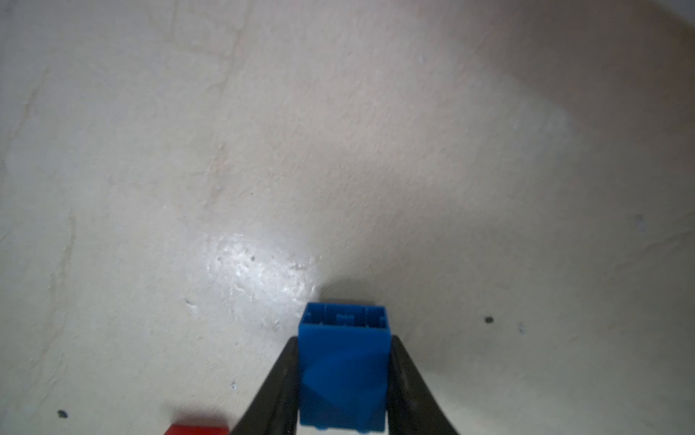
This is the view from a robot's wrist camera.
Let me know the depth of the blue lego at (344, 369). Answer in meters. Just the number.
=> 0.087
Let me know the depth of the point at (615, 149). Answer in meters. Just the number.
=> 0.087
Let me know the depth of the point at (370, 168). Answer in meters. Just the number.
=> 0.097
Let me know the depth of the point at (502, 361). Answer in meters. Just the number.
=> 0.103
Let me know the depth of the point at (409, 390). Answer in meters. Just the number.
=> 0.068
